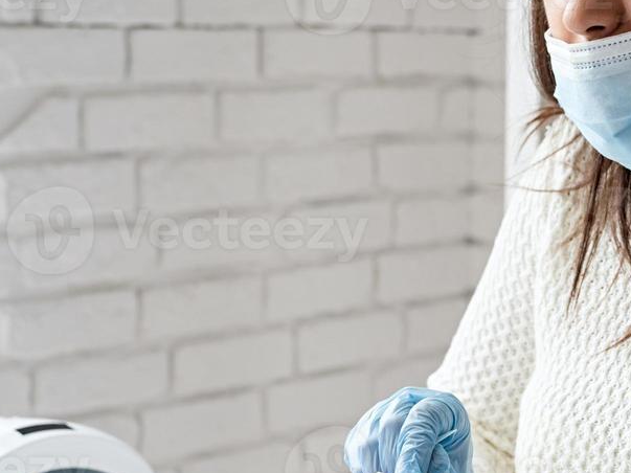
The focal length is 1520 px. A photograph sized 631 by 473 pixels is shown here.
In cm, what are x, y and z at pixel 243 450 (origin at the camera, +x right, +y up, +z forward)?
(-11, -34, 238)

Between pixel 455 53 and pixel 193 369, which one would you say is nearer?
pixel 193 369

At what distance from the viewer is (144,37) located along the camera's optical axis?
2.19 m

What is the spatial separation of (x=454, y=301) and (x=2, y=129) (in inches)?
39.7

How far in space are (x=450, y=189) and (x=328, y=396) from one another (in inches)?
17.8

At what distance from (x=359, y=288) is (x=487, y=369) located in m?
1.01

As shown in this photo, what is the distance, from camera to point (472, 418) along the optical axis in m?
1.54

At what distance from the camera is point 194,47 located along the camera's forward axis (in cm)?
225

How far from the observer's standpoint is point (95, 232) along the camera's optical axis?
2140mm

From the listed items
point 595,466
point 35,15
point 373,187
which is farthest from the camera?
point 373,187

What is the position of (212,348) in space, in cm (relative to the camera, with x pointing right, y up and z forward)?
(-16, -17, 232)

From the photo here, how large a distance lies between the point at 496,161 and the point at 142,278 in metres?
0.80

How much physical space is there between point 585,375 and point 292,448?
111 cm

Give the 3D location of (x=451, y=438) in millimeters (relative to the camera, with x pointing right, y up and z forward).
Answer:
(124, -185, 1378)

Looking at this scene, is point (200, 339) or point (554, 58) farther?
point (200, 339)

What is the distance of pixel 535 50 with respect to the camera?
4.90 feet

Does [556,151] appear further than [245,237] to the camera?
No

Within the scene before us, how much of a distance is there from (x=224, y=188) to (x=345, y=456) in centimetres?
96

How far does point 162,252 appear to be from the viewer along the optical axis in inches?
87.9

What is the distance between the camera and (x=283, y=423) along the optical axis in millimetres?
2443

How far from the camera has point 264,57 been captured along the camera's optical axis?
2351 millimetres

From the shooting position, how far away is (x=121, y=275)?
218 cm

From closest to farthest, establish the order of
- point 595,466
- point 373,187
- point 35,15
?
point 595,466
point 35,15
point 373,187
